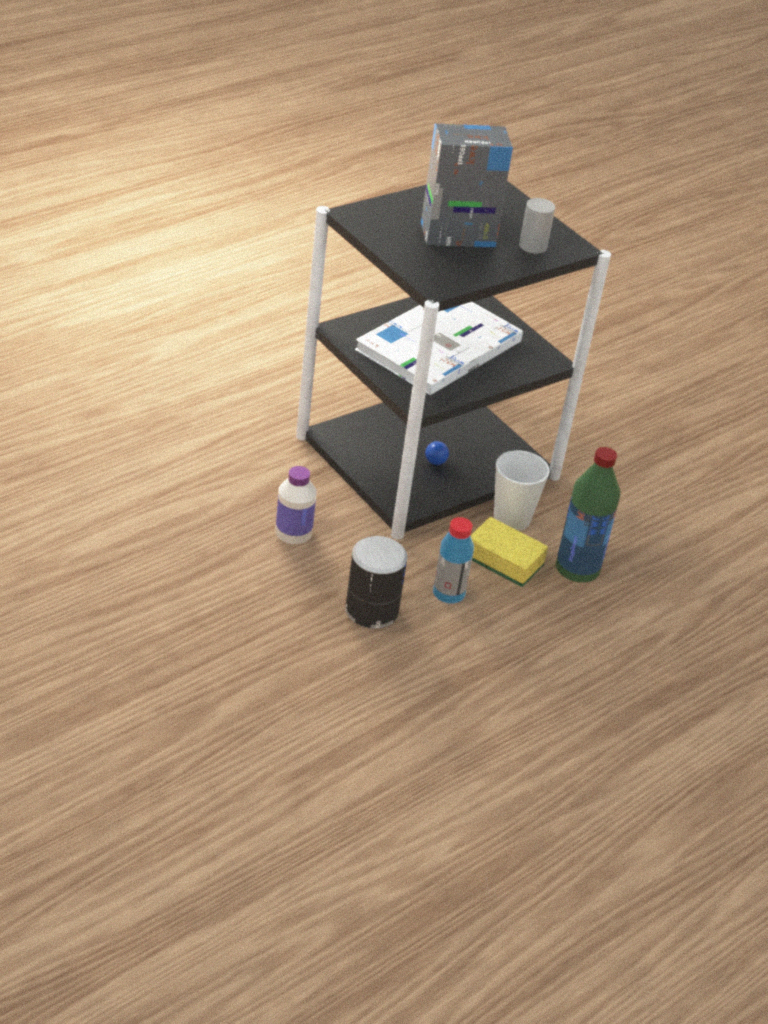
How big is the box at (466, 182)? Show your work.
Actual size ≈ 16.2 cm
Endpoints: (458, 245), (475, 125)
Size in pixels = √((475 − 458)² + (245 − 125)²) = 121 px
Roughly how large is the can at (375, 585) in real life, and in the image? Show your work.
Actual size ≈ 12.6 cm
Endpoints: (370, 628), (382, 537)
Size in pixels = √((382 − 370)² + (628 − 537)²) = 92 px
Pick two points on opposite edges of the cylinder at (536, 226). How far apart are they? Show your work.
Actual size ≈ 7.3 cm
Endpoints: (532, 252), (542, 199)
Size in pixels = √((542 − 532)² + (252 − 199)²) = 54 px
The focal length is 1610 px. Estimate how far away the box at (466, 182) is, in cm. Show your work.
Distance from the camera = focal length × actual size / size in pixels = 1610 × 16.2 / 121 = 215.6 cm
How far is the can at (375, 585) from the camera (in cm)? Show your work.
Distance from the camera = focal length × actual size / size in pixels = 1610 × 12.6 / 92 = 220.5 cm
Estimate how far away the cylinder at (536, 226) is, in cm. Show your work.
Distance from the camera = focal length × actual size / size in pixels = 1610 × 7.3 / 54 = 217.6 cm
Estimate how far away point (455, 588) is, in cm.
222.2
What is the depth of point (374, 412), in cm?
253.3
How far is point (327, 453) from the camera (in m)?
2.441
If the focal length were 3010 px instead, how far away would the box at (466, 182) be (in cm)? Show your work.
Distance from the camera = focal length × actual size / size in pixels = 3010 × 16.2 / 121 = 403.0 cm
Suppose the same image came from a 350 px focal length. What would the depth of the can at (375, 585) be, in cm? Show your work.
Distance from the camera = focal length × actual size / size in pixels = 350 × 12.6 / 92 = 47.9 cm
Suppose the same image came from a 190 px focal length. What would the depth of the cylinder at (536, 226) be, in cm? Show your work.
Distance from the camera = focal length × actual size / size in pixels = 190 × 7.3 / 54 = 25.7 cm
